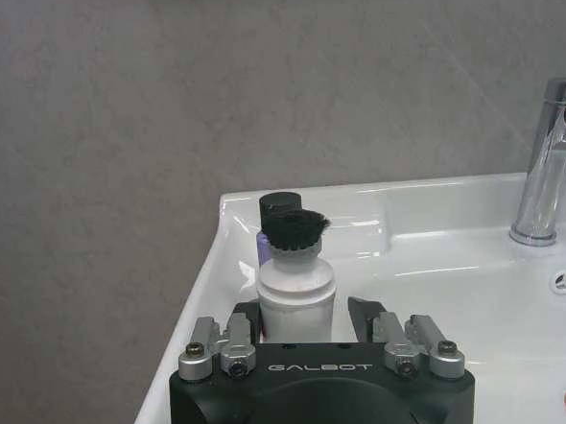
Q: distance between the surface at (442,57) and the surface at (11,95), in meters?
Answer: 0.520
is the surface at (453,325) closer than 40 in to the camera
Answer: yes
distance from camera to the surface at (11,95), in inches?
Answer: 18.0
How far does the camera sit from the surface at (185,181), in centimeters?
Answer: 49.5
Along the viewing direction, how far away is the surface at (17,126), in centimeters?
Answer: 46.8
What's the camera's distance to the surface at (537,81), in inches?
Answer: 18.1
